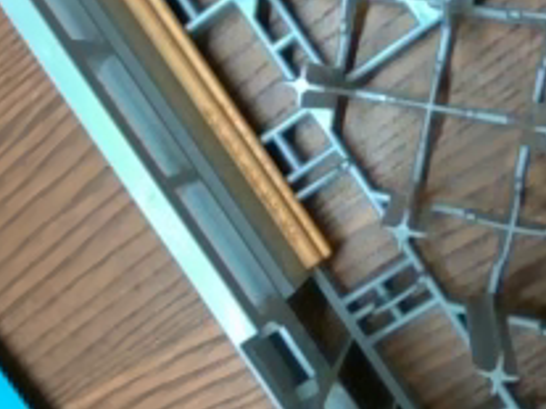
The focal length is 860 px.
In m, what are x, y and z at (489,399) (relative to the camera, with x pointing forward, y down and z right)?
(0.353, 0.082, 0.090)

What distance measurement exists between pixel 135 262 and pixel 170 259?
0.016 meters

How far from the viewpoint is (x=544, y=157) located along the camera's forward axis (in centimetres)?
33.7

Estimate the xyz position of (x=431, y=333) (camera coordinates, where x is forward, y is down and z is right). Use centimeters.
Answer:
(35.3, 5.4, 6.6)

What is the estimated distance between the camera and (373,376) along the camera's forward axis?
355 millimetres

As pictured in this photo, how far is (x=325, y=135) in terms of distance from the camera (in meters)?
0.351

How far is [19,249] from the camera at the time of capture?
1.268 ft

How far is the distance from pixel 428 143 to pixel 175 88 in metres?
0.102

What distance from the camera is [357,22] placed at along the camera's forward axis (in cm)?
34.4

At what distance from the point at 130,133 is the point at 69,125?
118 millimetres

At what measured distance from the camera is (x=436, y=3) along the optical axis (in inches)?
13.23

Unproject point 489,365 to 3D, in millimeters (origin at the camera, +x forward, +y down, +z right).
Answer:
(328, 62, 84)

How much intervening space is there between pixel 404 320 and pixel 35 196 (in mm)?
171

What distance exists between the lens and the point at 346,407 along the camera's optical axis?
0.284 m

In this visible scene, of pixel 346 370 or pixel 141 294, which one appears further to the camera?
pixel 141 294

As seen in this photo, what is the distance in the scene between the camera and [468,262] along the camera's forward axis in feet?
1.140

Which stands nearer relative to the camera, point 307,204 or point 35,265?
point 307,204

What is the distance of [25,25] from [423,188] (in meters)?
0.167

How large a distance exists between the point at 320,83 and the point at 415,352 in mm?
118

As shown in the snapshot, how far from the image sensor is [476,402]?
0.353 m

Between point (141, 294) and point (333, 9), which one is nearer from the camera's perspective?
point (333, 9)
